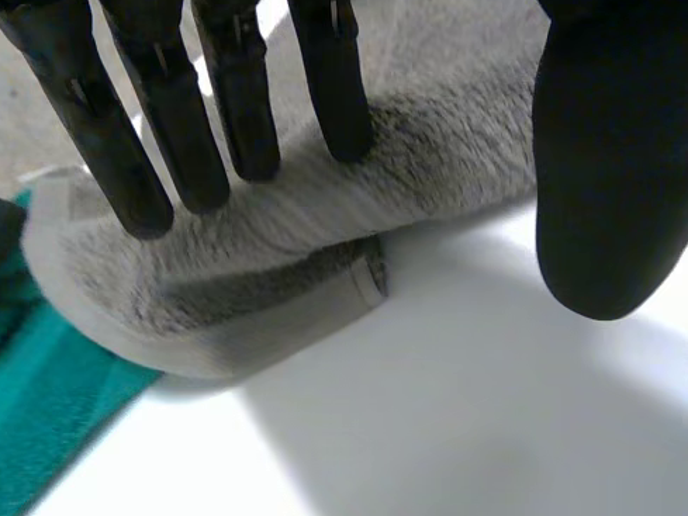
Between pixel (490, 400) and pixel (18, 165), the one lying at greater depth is pixel (18, 165).
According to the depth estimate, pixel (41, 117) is 60.4 centimetres from the camera.
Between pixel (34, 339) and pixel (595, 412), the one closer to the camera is pixel (595, 412).
